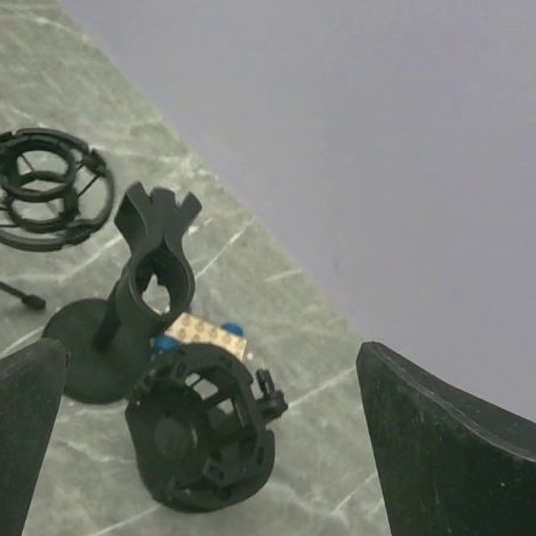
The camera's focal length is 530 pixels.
how much further forward from the fingertips to the clip stand at [107, 328]
I need it in inches. Tell me briefly. I'd say 7.7 inches.
How far does the clip stand at [107, 328] sit to either side of the jaws? I need it in inches. Tell me briefly. From here, 4.2 inches left.
